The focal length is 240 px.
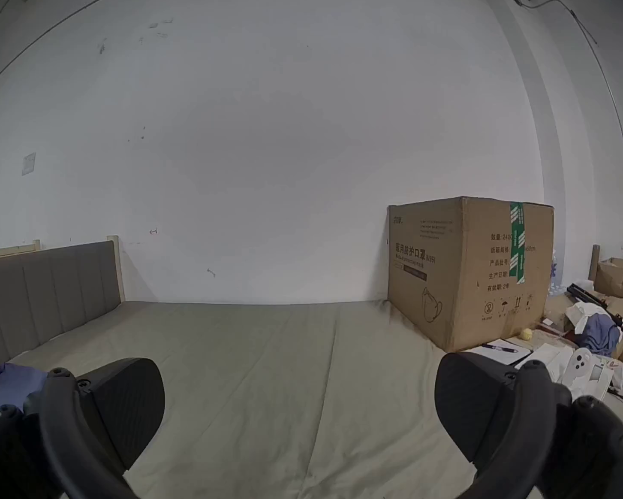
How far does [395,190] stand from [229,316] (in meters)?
1.032

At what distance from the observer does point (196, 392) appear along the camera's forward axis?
502mm

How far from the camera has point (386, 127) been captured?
1.175 m

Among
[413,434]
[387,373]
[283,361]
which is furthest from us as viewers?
[283,361]

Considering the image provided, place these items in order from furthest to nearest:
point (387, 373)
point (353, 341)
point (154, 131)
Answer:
point (154, 131), point (353, 341), point (387, 373)

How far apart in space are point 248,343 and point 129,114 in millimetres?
1466

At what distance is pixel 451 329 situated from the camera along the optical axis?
68.1 cm

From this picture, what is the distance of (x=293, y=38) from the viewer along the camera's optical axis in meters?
1.082

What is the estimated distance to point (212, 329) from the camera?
890 mm

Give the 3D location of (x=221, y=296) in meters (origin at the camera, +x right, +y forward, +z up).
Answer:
(-0.473, 1.211, -0.251)

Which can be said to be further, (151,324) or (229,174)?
(229,174)

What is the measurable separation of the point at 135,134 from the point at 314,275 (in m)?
1.317

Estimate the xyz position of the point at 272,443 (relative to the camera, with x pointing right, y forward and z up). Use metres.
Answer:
(-0.068, 0.371, -0.374)

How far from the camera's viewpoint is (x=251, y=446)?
1.167 ft

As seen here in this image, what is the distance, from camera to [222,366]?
634mm

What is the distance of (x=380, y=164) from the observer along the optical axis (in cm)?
119.9

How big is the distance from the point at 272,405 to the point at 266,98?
1334mm

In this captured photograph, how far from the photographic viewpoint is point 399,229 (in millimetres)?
1113

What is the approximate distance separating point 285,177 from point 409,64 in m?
1.063

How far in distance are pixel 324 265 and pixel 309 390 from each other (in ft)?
2.447

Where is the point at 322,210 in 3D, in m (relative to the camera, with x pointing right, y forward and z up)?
(0.054, 1.209, 0.192)

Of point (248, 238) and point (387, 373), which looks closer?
point (387, 373)

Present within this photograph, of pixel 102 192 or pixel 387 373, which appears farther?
pixel 102 192
